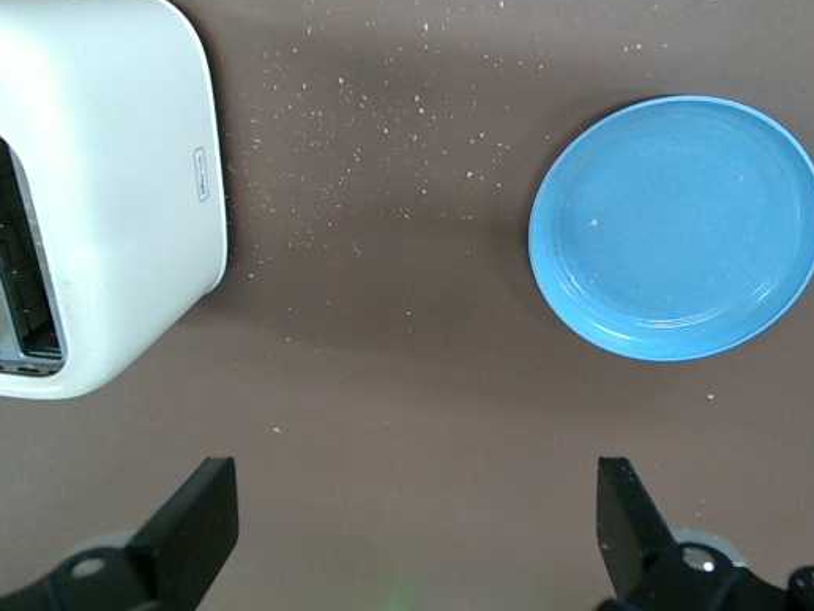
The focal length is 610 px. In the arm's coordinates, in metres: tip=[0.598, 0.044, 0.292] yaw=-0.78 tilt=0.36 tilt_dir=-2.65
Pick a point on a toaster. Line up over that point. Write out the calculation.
Toaster: at (85, 193)
Going straight down, the gripper lands at: (489, 149)
Offset right in the picture: about -0.196 m
Offset up in the picture: about 0.019 m (measured parallel to the ground, though from here the point appears below the landing spot)
Picture right, in the arm's axes = (cos(yaw), sin(yaw)) = (cos(-0.78), sin(-0.78)) = (0.711, -0.703)
Picture up, in the arm's axes = (-sin(yaw), cos(yaw)) = (0.703, 0.711)
Move = offset right * picture right + offset up * picture up = -0.196 * (0.711, -0.703) + 0.019 * (0.703, 0.711) = (-0.126, 0.151) m
Target = tip + move = (0.598, 0.044) + (-0.126, 0.151) = (0.472, 0.195) m
Length of the move = sqrt((-0.126)^2 + 0.151^2) = 0.197 m
Already lined up (within 0.02 m)? 0.197 >= 0.02, so no
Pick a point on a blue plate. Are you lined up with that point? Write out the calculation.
Blue plate: at (679, 220)
Going straight down, the gripper lands at: (489, 149)
Offset right in the picture: about 0.135 m
Offset up in the picture: about -0.047 m
Picture right, in the arm's axes = (cos(yaw), sin(yaw)) = (cos(-0.78), sin(-0.78)) = (0.711, -0.703)
Picture up, in the arm's axes = (-sin(yaw), cos(yaw)) = (0.703, 0.711)
Move = offset right * picture right + offset up * picture up = 0.135 * (0.711, -0.703) + (-0.047) * (0.703, 0.711) = (0.063, -0.128) m
Target = tip + move = (0.598, 0.044) + (0.063, -0.128) = (0.661, -0.084) m
Length of the move = sqrt(0.063^2 + (-0.128)^2) = 0.143 m
Lined up (within 0.02 m)? 0.143 >= 0.02, so no
